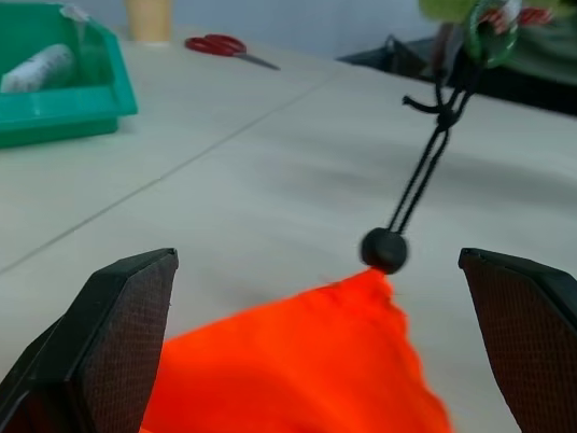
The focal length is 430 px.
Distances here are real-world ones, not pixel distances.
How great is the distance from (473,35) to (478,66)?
0.011 meters

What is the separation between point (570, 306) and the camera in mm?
67

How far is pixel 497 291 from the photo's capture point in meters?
0.085

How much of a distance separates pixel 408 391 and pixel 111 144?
0.289m

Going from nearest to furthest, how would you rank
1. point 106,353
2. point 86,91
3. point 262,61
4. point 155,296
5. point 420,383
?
point 106,353 < point 155,296 < point 420,383 < point 86,91 < point 262,61

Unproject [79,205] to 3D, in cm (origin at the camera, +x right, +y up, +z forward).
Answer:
(-13.4, 0.7, 26.7)

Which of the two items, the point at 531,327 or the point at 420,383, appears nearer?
the point at 531,327

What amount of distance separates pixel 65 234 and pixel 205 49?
1.484ft

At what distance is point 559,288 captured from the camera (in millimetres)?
71

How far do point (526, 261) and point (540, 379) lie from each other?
2.5 centimetres

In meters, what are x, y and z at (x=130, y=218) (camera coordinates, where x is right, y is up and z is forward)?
(-0.098, -0.001, 0.260)

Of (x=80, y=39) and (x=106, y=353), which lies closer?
(x=106, y=353)

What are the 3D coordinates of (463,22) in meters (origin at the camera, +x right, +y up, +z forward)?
(0.069, 0.077, 0.170)

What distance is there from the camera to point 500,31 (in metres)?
0.148

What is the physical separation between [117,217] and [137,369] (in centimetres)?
20.4

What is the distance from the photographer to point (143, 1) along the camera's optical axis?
57.2cm

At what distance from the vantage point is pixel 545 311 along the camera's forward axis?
0.070m

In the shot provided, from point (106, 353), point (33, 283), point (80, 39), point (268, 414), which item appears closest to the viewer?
point (106, 353)

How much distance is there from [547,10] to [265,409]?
182 mm

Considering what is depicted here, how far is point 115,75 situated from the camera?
0.335 m

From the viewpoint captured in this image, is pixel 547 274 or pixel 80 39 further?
pixel 80 39

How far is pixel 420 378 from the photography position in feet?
0.556

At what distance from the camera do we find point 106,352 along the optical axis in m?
0.063
